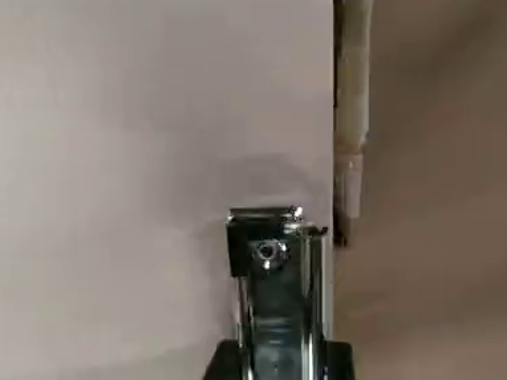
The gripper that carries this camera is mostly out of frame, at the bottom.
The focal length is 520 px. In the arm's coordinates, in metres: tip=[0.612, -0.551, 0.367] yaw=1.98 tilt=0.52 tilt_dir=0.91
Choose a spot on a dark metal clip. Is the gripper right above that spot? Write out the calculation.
Dark metal clip: pixel (274, 277)
Going straight down, the gripper lands at: (287, 369)
Offset right in the image ≈ -0.002 m
Offset up in the image ≈ 0.035 m
Image right, in the arm's axes = (cos(yaw), sin(yaw)) = (cos(1.98), sin(1.98)) = (-0.398, 0.917)
Image up, in the arm's axes = (-sin(yaw), cos(yaw)) = (-0.917, -0.398)
Move = offset right · image right + offset up · image up = -0.002 · (-0.398, 0.917) + 0.035 · (-0.917, -0.398) = (-0.031, -0.016) m
Target = tip + move = (0.612, -0.551) + (-0.031, -0.016) = (0.581, -0.567) m
Distance to move = √((-0.031)² + (-0.016)²) = 0.035 m
Lined up (within 0.02 m)? 0.035 ≥ 0.02, so no
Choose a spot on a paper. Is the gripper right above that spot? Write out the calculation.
Paper: pixel (88, 170)
Going straight down, the gripper lands at: (287, 369)
Offset right in the image ≈ -0.047 m
Offset up in the image ≈ 0.057 m
Image right, in the arm's axes = (cos(yaw), sin(yaw)) = (cos(1.98), sin(1.98)) = (-0.398, 0.917)
Image up, in the arm's axes = (-sin(yaw), cos(yaw)) = (-0.917, -0.398)
Move = offset right · image right + offset up · image up = -0.047 · (-0.398, 0.917) + 0.057 · (-0.917, -0.398) = (-0.034, -0.066) m
Target = tip + move = (0.612, -0.551) + (-0.034, -0.066) = (0.578, -0.617) m
Distance to move = √((-0.034)² + (-0.066)²) = 0.074 m
Lined up (within 0.02 m)? 0.074 ≥ 0.02, so no
